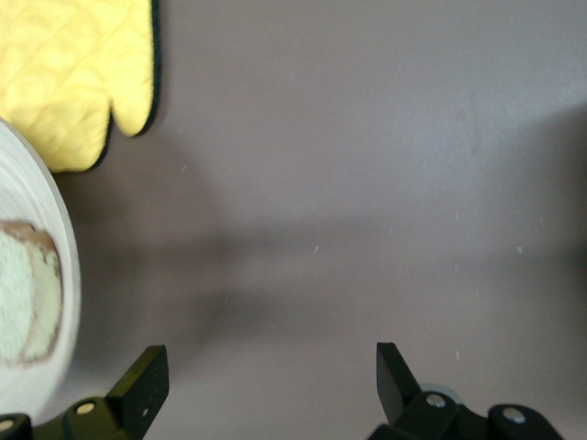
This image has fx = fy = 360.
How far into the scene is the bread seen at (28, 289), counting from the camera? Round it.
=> about 30 cm
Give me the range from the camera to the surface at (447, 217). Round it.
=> about 31 cm
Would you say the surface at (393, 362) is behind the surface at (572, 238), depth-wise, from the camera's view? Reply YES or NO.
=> NO
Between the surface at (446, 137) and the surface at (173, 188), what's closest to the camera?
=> the surface at (446, 137)
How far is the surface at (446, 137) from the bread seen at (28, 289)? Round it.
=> about 38 cm
